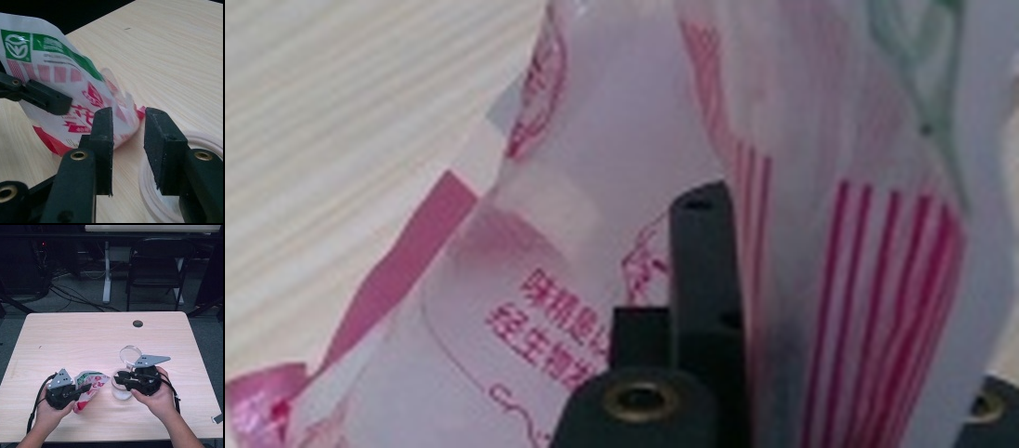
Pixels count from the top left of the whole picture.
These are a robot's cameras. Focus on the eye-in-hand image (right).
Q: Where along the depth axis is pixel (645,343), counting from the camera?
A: From the lens, pixel (645,343) is about 96 millimetres away.
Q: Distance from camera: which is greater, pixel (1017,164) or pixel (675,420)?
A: Looking at pixel (1017,164) and pixel (675,420), the one further back is pixel (1017,164).
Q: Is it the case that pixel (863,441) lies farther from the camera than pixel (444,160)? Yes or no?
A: No.
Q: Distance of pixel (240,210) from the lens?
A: By my estimate, pixel (240,210) is 264 millimetres from the camera.
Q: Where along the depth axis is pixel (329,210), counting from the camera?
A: The camera depth at pixel (329,210) is 266 millimetres.
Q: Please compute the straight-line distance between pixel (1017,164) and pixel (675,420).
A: The vector from pixel (1017,164) to pixel (675,420) has a length of 260 millimetres.
